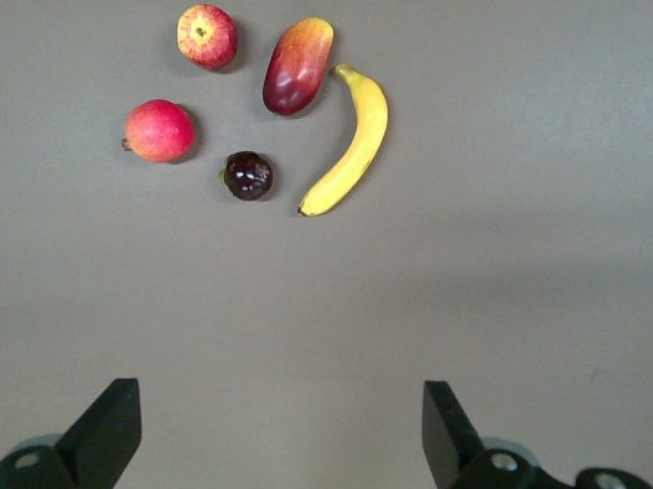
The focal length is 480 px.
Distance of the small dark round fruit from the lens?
57cm

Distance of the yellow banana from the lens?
58cm

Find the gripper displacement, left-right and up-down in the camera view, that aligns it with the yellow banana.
6cm right, then 12cm up

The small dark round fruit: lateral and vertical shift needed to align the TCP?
7cm left, then 9cm up

